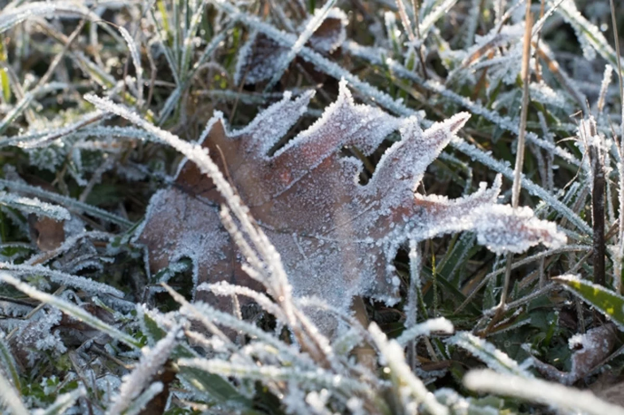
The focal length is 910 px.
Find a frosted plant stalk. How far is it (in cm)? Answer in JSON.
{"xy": [401, 106], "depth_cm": 27.2}
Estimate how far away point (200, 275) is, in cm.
24.4
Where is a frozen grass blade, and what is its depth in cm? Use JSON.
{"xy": [489, 354], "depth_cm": 20.6}
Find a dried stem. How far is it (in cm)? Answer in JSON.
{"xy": [598, 208], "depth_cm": 21.6}
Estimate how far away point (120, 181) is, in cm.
29.0
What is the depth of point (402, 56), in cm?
30.0
